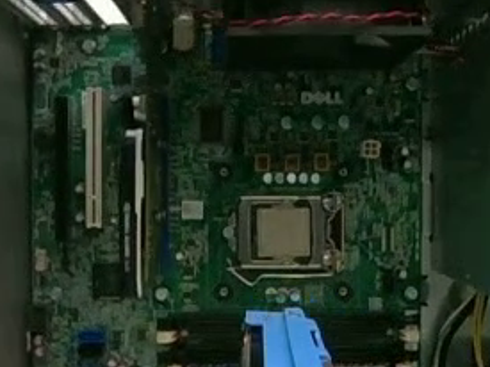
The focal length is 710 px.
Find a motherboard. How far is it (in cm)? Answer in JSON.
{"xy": [207, 189], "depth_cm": 44.1}
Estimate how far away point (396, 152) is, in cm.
44.1
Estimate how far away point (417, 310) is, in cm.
44.3
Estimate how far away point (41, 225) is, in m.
0.439
